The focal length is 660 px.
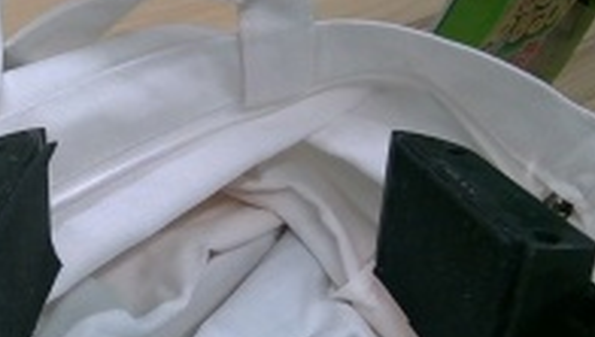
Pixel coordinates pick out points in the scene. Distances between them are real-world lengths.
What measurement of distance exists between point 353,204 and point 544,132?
0.224 feet

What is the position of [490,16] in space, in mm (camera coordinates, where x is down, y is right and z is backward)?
(-57, 70, -264)

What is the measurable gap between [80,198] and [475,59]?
128mm

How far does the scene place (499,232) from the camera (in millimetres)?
86

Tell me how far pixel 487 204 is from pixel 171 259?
15.9 cm

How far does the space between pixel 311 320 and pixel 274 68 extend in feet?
0.304

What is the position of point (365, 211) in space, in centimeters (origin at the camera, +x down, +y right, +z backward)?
(1.6, 2.4, -25.2)

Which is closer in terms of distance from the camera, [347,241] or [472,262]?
[472,262]

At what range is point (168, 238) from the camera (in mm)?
235

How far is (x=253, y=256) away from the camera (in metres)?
0.253

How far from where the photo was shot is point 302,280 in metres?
0.253

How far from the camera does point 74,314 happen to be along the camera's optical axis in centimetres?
20.7

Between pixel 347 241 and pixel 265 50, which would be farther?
pixel 347 241

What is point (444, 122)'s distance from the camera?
24.1 centimetres

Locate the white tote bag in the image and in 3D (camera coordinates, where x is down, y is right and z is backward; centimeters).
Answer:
(186,320), at (5.3, -3.9, -22.7)

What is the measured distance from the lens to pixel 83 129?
0.631 ft

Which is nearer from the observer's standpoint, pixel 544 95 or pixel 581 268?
pixel 581 268

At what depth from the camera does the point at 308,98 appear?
0.767 feet
